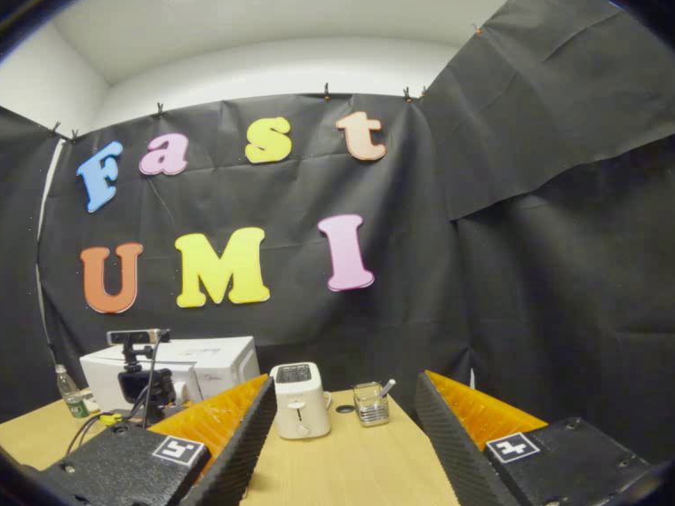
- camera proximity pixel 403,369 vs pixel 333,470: Pixel 333,470
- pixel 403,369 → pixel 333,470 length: 62.5 centimeters
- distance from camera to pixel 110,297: 88.0 centimeters
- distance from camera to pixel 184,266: 97.2 centimeters
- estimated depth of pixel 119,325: 86.8 centimeters
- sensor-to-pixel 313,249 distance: 104.6 centimeters
